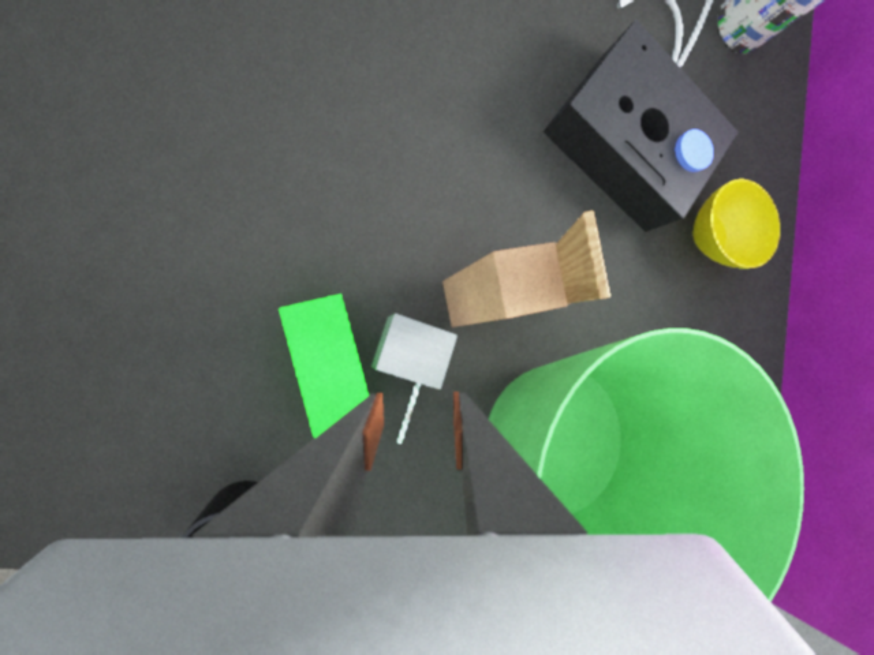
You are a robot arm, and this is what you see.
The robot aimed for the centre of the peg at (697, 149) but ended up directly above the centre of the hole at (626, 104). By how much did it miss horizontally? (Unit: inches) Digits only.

3.7

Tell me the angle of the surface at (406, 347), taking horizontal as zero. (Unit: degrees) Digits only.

0

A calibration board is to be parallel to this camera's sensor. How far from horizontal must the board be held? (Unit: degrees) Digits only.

15

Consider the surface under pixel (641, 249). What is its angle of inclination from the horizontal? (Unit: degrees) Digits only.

0

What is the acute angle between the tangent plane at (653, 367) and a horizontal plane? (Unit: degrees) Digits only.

78

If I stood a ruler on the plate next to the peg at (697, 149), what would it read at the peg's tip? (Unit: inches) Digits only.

0.3

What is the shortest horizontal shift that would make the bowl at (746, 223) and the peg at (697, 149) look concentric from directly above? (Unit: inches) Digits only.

4.2

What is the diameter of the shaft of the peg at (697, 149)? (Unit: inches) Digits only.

1.7

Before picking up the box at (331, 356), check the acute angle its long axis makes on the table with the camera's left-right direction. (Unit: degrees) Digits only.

75

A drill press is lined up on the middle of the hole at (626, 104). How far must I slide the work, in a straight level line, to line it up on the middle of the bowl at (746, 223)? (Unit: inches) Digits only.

7.9

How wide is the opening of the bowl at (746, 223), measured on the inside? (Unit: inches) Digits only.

3.9

